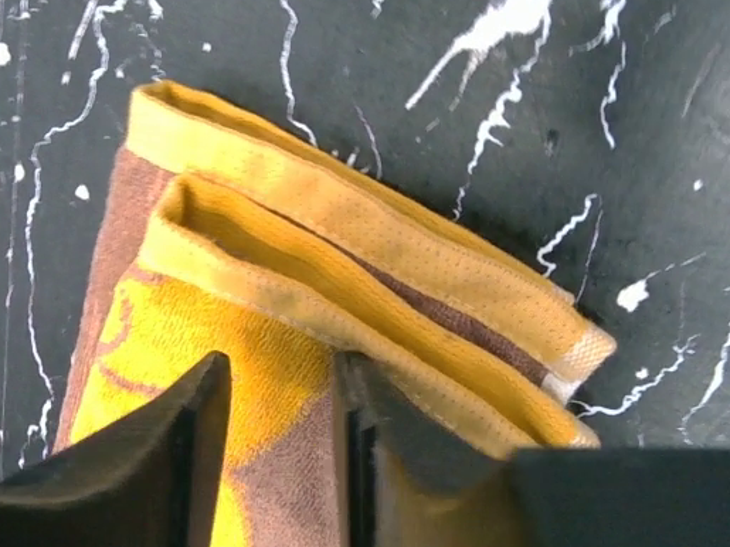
> How much distance separates the camera from point [372, 115]?
0.146 m or so.
> How far is point [253, 33] located from point [360, 148]?
About 0.039 m, straight-line.
> What's the depth of point [408, 167] in this frame?
0.147 m.
> Point [360, 148] is how far from the camera?
The depth is 0.150 m.
> What is the distance between the camera and point [543, 196]?
I'd estimate 0.139 m.
> Quick check: how far is point [543, 196] from point [408, 167]?
Somewhere around 0.031 m.
> Find the distance between point [372, 115] and point [627, 366].
The distance is about 0.082 m.
> From where this photo was taken, how far away is point [562, 411]?
0.137 m from the camera.
